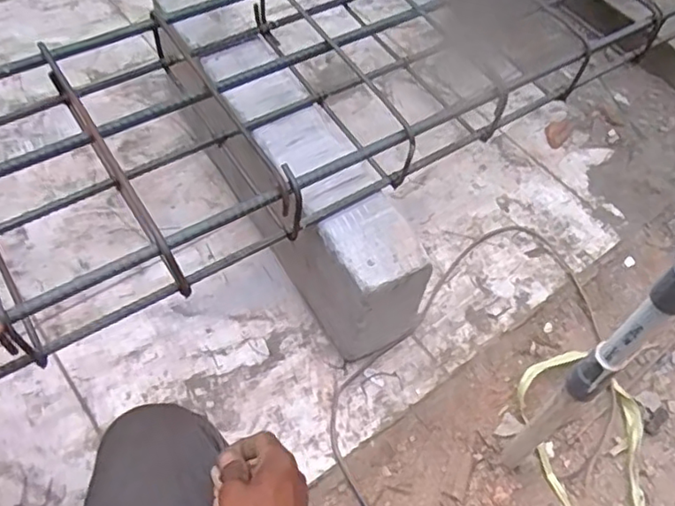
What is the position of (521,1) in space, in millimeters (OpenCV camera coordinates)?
(321, -438, 1067)

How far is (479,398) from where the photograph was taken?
2.676ft

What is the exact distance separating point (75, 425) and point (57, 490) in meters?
0.075

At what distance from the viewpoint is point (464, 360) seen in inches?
32.85

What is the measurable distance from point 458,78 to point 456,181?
248 millimetres

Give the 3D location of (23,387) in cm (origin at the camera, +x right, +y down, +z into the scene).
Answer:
(-38.1, 16.4, 75.7)

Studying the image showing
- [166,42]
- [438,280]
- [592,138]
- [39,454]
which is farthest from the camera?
[592,138]

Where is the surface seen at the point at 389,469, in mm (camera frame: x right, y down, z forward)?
(65, 268, 761)

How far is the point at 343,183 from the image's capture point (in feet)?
2.452

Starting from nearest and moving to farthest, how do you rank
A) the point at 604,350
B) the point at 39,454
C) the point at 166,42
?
the point at 604,350 → the point at 39,454 → the point at 166,42

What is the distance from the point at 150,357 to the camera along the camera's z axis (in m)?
0.797

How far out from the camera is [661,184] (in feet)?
3.338

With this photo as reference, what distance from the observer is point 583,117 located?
1107 millimetres

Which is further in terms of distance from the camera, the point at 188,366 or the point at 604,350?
the point at 188,366

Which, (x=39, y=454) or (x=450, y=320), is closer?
(x=39, y=454)

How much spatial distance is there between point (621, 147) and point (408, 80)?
394mm

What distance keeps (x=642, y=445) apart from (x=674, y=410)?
0.084 m

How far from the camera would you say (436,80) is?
1137 mm

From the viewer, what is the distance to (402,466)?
0.767 meters

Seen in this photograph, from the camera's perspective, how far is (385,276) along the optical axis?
673 millimetres

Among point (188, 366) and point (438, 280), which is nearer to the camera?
point (188, 366)

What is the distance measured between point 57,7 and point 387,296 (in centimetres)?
87.2

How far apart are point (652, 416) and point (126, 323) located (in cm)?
74.1
